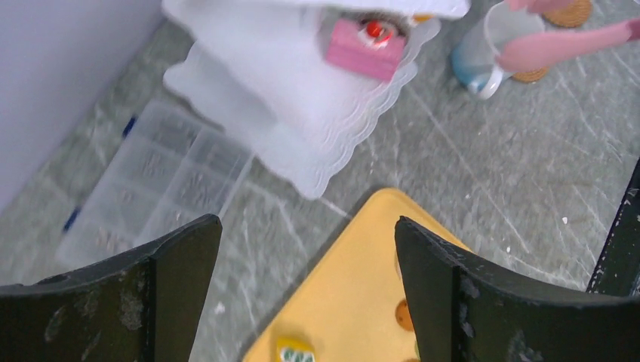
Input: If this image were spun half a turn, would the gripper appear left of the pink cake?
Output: no
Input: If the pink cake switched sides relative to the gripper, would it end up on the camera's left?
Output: yes
